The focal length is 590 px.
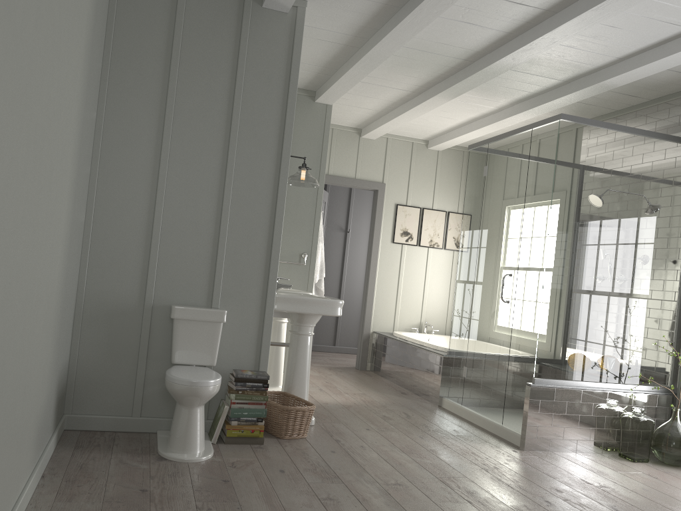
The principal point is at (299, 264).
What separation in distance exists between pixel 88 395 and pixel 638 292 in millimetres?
3875

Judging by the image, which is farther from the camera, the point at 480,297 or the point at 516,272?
the point at 480,297

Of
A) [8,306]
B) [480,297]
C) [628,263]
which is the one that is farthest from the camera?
[480,297]

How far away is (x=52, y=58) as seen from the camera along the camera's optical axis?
198cm

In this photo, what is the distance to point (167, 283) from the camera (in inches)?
140

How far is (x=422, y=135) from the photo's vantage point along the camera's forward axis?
22.3 ft

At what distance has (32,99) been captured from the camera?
1750 millimetres

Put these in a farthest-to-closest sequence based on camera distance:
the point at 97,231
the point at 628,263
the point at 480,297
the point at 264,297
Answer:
the point at 480,297 > the point at 628,263 > the point at 264,297 > the point at 97,231

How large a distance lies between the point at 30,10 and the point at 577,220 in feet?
12.3

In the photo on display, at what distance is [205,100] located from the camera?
3.60 metres

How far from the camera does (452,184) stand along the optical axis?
7.11 meters

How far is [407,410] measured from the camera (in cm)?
495

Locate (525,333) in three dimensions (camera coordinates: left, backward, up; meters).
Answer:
(-1.64, -4.25, -0.49)

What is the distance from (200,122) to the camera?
3.60 metres

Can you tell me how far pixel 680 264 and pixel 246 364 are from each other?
10.9 feet

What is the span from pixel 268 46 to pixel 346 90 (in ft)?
5.17

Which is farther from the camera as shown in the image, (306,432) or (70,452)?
(306,432)

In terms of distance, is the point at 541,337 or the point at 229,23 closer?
the point at 229,23

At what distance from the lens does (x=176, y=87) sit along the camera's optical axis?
3559mm

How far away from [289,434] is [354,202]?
16.2 ft

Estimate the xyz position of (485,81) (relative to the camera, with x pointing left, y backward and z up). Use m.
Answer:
(-1.44, -4.57, 1.42)

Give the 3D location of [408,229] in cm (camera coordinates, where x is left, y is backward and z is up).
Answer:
(-129, -696, 42)

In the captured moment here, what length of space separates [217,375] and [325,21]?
2482 millimetres
